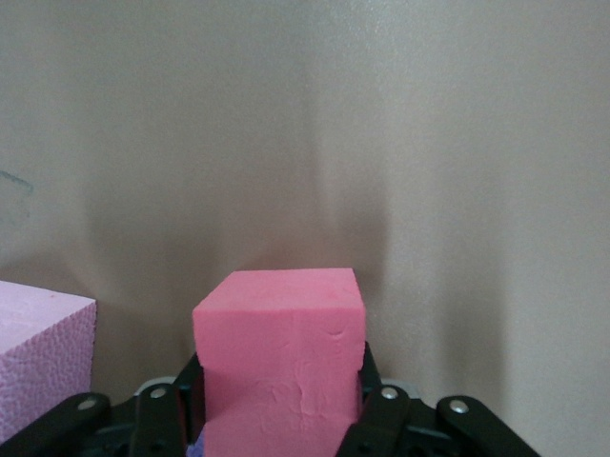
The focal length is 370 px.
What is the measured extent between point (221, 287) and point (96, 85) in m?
0.112

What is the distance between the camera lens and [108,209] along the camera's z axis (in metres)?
0.180

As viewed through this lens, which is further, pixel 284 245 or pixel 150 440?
pixel 284 245

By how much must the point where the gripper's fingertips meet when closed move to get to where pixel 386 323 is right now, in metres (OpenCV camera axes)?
(0.049, -0.017, 0.020)

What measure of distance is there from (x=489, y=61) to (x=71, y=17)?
0.188 metres

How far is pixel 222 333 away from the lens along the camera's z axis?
0.407 feet

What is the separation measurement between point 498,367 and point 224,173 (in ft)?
0.550

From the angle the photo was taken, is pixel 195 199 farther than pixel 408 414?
Yes

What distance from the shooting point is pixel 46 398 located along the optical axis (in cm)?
16.5

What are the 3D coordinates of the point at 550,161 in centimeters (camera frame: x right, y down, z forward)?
(11.1, -3.3, 16.7)

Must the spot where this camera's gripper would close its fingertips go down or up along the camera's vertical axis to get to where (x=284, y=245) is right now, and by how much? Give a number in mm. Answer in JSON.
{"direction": "up", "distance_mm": 56}

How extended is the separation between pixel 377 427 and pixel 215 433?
65 mm

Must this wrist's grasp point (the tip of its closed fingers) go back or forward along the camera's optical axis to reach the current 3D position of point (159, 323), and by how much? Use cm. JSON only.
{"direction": "forward", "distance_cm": 2.5}

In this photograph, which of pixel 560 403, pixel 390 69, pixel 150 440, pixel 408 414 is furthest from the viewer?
pixel 560 403

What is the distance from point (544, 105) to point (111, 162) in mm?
201

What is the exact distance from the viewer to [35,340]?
5.93 inches

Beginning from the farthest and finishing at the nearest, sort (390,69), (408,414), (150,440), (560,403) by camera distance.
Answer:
(560,403), (390,69), (408,414), (150,440)

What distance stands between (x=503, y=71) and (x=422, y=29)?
40 mm

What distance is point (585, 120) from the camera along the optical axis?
6.44 inches

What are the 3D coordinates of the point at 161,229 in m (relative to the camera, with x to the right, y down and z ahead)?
(-0.072, -0.001, 0.181)

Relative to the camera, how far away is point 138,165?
176 millimetres

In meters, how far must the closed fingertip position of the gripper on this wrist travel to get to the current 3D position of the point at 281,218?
0.070

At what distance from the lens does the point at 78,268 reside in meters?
0.187

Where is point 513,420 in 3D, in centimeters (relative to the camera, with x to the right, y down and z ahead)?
(10.7, 9.8, 19.1)

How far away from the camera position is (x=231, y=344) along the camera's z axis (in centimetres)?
12.4

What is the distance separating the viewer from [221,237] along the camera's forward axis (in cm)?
18.0

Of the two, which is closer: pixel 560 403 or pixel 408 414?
pixel 408 414
